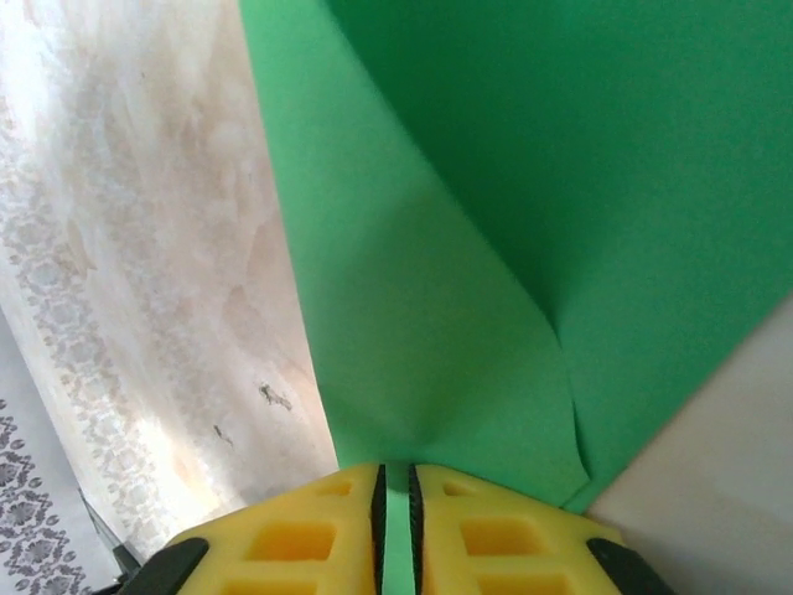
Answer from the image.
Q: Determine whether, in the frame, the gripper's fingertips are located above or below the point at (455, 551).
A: Above
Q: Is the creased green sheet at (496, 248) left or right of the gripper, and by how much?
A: Right: 12 millimeters
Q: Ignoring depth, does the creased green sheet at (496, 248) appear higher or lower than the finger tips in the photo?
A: Higher
